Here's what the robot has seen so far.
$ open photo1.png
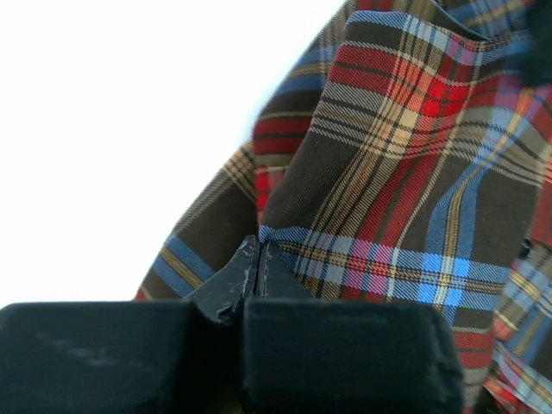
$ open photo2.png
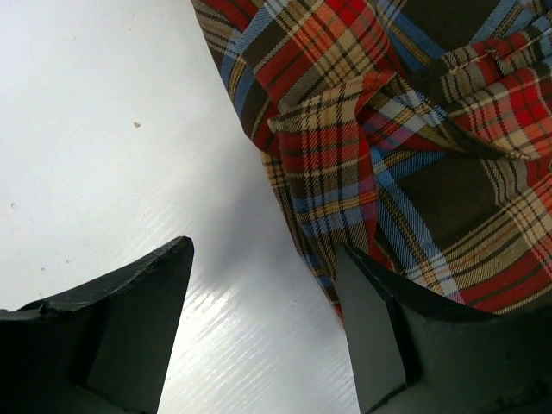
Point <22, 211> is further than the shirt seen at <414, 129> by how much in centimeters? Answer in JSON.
{"estimate_cm": 5.7}
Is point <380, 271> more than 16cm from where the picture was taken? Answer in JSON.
{"estimate": false}
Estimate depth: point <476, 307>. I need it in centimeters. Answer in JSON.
{"estimate_cm": 16.8}
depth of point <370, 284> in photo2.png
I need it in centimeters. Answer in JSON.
{"estimate_cm": 9.4}
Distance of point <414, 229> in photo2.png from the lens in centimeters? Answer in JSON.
{"estimate_cm": 16.7}
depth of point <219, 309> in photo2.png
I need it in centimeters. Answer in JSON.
{"estimate_cm": 21.0}
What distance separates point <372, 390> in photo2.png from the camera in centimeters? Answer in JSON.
{"estimate_cm": 9.1}
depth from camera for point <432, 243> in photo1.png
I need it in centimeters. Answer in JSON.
{"estimate_cm": 14.0}
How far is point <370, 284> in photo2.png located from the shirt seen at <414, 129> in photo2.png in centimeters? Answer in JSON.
{"estimate_cm": 8.7}
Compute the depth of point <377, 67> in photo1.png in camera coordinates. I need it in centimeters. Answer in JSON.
{"estimate_cm": 14.2}
